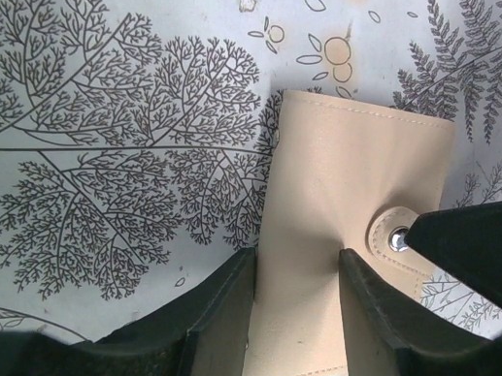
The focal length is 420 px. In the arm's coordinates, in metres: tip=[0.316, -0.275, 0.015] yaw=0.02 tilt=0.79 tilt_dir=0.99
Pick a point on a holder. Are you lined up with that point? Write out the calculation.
Holder: pixel (346, 169)
Going straight down, the gripper lands at: (297, 254)
Offset right in the picture ≈ 0.014 m
Offset up in the picture ≈ 0.031 m
Picture right, in the arm's axes = (cos(yaw), sin(yaw)) = (cos(0.02), sin(0.02)) = (1.000, 0.020)
Picture up, in the arm's axes = (-sin(yaw), cos(yaw)) = (-0.020, 1.000)
Move = offset right × picture right + offset up × picture up = 0.014 × (1.000, 0.020) + 0.031 × (-0.020, 1.000) = (0.013, 0.031) m
New position = tip + move = (0.316, -0.275) + (0.013, 0.031) = (0.329, -0.244) m
Length of the move = √(0.013² + 0.031²) = 0.034 m
Lined up (within 0.02 m)? 0.034 ≥ 0.02, so no
